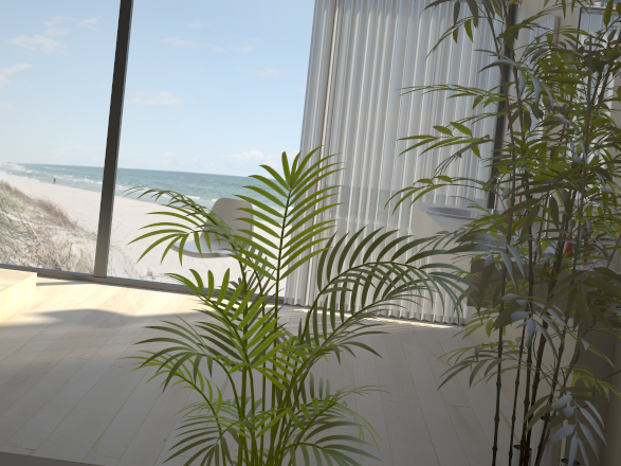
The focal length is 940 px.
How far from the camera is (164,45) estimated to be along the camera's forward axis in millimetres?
15914

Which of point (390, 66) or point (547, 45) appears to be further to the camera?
point (390, 66)

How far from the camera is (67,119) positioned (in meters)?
15.7

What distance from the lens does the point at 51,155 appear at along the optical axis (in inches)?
617

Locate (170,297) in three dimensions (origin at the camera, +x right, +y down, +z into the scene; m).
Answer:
(-0.89, 0.40, 5.96)

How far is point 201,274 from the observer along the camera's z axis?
54.2ft

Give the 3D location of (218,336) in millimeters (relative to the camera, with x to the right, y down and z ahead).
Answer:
(-240, 266, 2466)

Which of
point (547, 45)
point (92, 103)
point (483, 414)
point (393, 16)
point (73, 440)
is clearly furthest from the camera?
point (92, 103)

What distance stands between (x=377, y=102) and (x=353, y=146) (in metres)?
0.31

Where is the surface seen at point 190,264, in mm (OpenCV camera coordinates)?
(-2100, 544, 16483)

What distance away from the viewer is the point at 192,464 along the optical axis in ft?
10.8

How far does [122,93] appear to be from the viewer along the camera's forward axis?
5993 mm

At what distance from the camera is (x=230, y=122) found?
16.2 m

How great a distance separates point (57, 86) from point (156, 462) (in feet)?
43.4

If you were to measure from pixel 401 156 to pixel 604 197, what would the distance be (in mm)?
3596

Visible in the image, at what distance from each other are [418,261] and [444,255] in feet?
6.00

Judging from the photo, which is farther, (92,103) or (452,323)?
(92,103)

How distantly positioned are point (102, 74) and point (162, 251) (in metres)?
3.25

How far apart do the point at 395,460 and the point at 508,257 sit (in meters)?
1.69

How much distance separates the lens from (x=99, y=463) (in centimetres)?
318

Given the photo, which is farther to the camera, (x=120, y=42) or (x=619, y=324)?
(x=120, y=42)

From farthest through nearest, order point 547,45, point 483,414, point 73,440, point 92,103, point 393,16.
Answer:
point 92,103 → point 393,16 → point 483,414 → point 73,440 → point 547,45

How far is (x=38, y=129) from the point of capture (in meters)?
15.5
